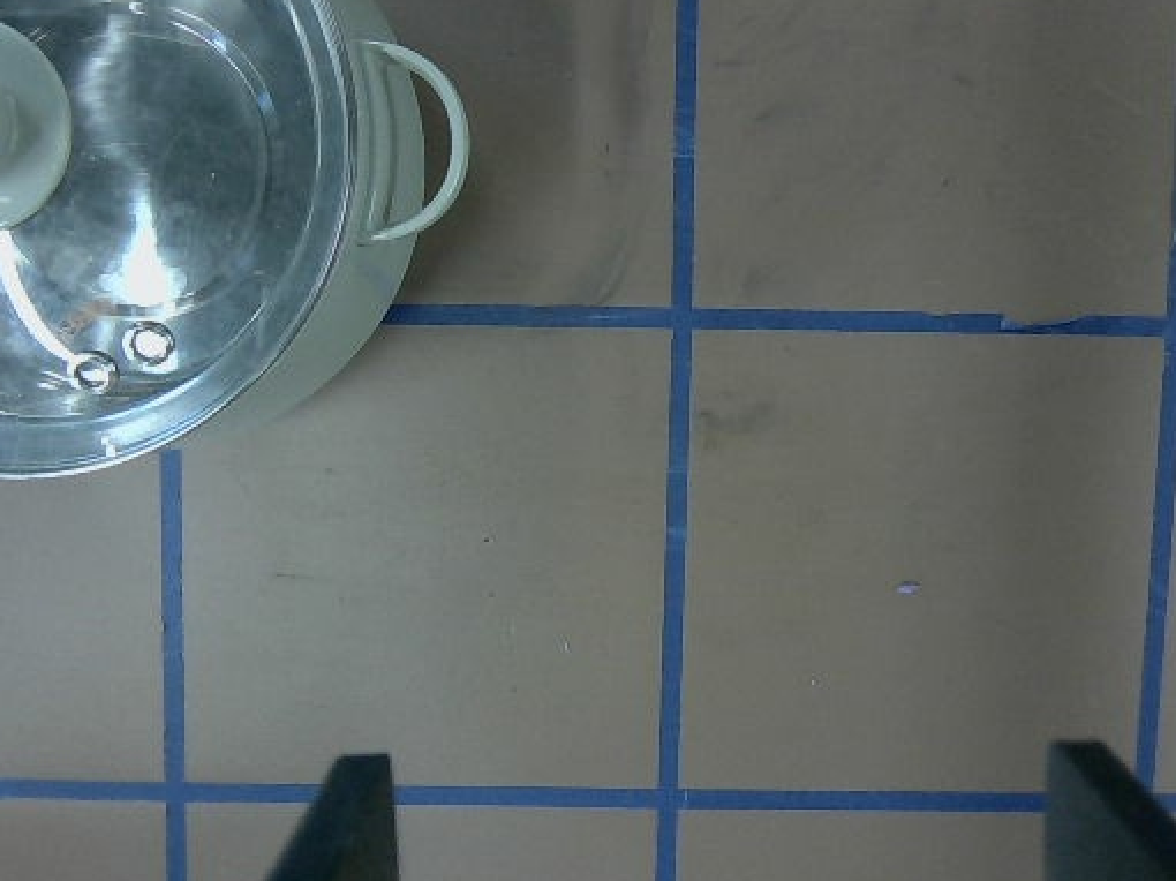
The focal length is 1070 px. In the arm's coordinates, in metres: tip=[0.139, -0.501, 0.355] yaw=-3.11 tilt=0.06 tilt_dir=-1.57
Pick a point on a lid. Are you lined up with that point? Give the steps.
Lid: pixel (123, 88)
Spot straight below the gripper: (659, 470)
Error right in the picture ≈ -0.203 m
Error up in the picture ≈ 0.160 m
Picture right, in the arm's axes = (cos(yaw), sin(yaw)) = (cos(-3.11), sin(-3.11)) = (-1.000, -0.032)
Picture up, in the arm's axes = (-sin(yaw), cos(yaw)) = (0.032, -1.000)
Move = error right × picture right + error up × picture up = -0.203 × (-1.000, -0.032) + 0.160 × (0.032, -1.000) = (0.208, -0.154) m
Target = tip + move = (0.139, -0.501) + (0.208, -0.154) = (0.347, -0.655) m
Length of the move = √(0.208² + (-0.154)²) = 0.259 m
Lined up (within 0.02 m)? 0.259 ≥ 0.02, so no
